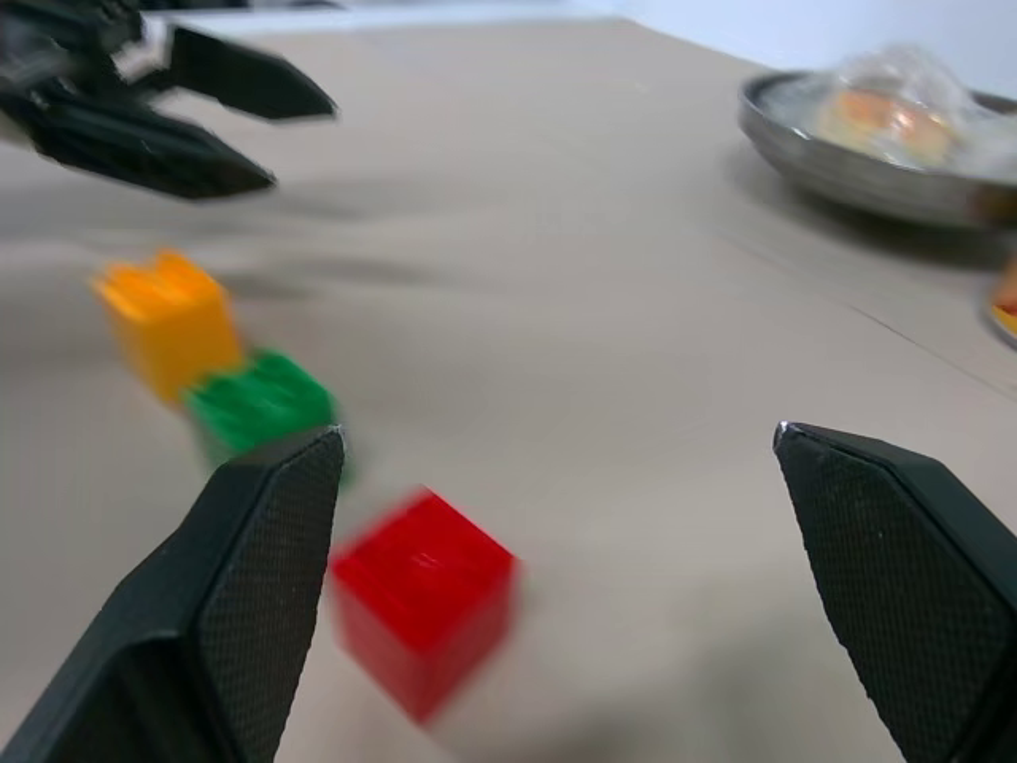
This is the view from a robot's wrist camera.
The yellow-orange cube at <167, 309> is the goal: which vertical direction on screen gets the red cube at <425, 592> there?
Answer:
up
I'm trying to figure out the layout here. Is the red cube at <425, 592> on the left or the right of the yellow-orange cube at <167, 309> in the photo?
Answer:
right
If the yellow-orange cube at <167, 309> is the reference, is the red cube at <425, 592> closer to the camera or farther away?
Answer:
closer
